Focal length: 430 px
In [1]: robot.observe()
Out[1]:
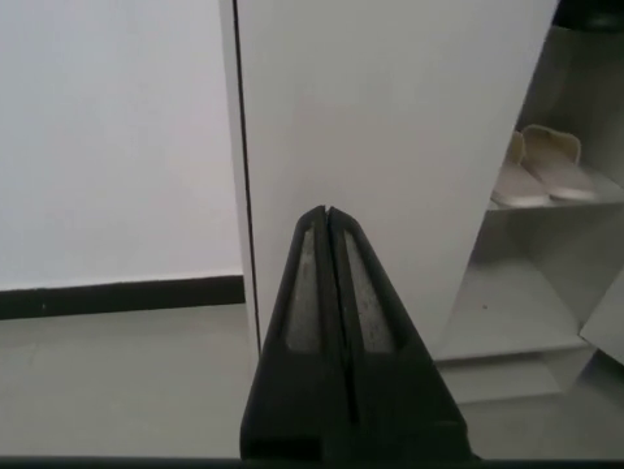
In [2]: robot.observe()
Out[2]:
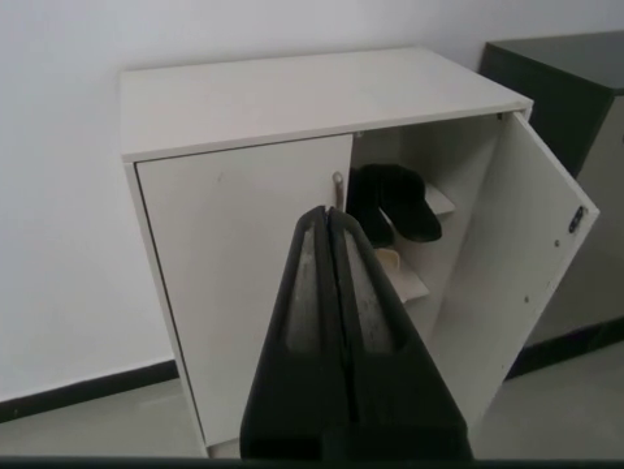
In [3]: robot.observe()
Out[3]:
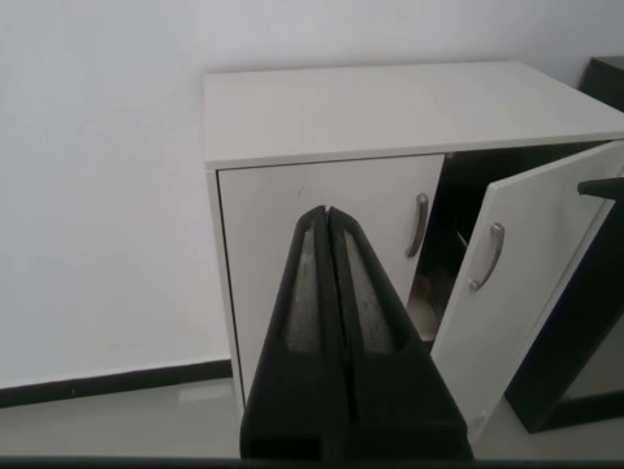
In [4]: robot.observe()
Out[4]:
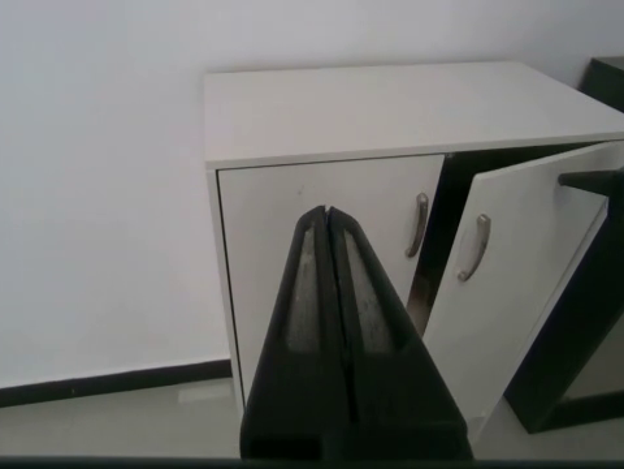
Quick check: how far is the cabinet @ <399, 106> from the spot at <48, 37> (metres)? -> 0.487 m
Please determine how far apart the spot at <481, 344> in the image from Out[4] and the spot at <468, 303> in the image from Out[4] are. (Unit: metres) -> 0.135 m
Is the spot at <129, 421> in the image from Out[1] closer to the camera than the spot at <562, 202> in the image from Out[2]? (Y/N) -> N
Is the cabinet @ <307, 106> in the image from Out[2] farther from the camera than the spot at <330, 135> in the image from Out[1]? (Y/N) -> Y
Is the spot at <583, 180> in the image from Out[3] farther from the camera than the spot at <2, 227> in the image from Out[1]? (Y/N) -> N
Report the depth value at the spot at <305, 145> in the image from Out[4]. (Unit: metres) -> 0.432 m
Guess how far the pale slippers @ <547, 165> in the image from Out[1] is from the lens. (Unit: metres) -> 0.598 m
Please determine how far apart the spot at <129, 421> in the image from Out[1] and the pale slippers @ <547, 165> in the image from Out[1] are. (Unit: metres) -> 0.746 m
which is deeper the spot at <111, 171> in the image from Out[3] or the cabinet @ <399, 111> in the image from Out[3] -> the spot at <111, 171> in the image from Out[3]
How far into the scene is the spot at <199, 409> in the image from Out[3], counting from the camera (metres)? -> 1.028 m
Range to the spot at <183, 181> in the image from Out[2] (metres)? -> 0.444 m
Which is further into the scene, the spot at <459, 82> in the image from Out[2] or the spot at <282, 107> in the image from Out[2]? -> the spot at <459, 82> in the image from Out[2]
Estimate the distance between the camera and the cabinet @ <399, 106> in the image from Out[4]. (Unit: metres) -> 0.534 m
